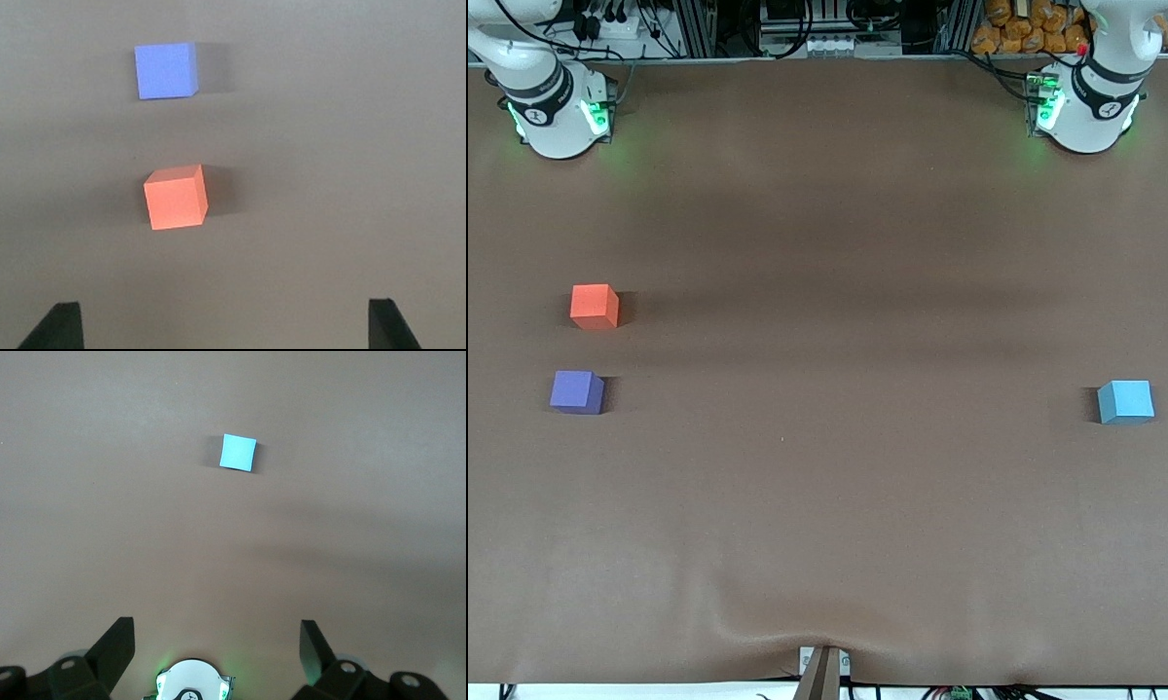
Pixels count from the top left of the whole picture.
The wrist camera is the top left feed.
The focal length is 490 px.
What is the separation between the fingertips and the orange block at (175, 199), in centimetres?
The gap is 42.4 centimetres.
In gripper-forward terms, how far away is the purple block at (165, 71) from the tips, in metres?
Approx. 0.399 metres.
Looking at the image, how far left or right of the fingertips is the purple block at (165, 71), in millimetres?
Something like 90 millimetres to the left.
